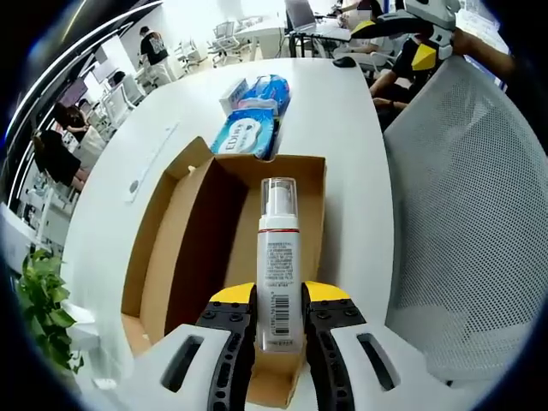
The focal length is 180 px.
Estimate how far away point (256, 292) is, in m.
0.104
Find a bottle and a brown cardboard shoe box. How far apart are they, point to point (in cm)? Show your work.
Bottle: at (280, 330), depth: about 8.7 cm
Brown cardboard shoe box: at (194, 246), depth: about 20.6 cm
Difference across the image: about 11.0 cm
Depth difference = 20.6 - 8.7 = 11.9 cm
Total distance = sqrt(difference across the image^2 + depth difference^2) = sqrt(11.0^2 + 11.9^2) = 16.2 cm
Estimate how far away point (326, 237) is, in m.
0.259
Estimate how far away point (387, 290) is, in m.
0.209
